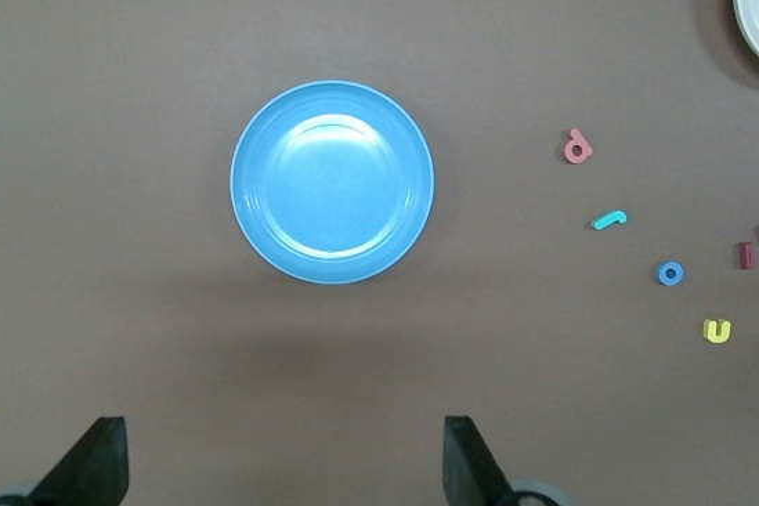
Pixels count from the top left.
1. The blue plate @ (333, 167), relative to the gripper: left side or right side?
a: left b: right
b: right
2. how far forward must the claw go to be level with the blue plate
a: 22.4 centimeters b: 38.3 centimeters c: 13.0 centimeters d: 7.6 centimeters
b: 38.3 centimeters
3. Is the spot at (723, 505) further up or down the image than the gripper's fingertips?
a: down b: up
a: down
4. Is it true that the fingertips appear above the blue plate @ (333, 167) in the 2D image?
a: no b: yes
a: no
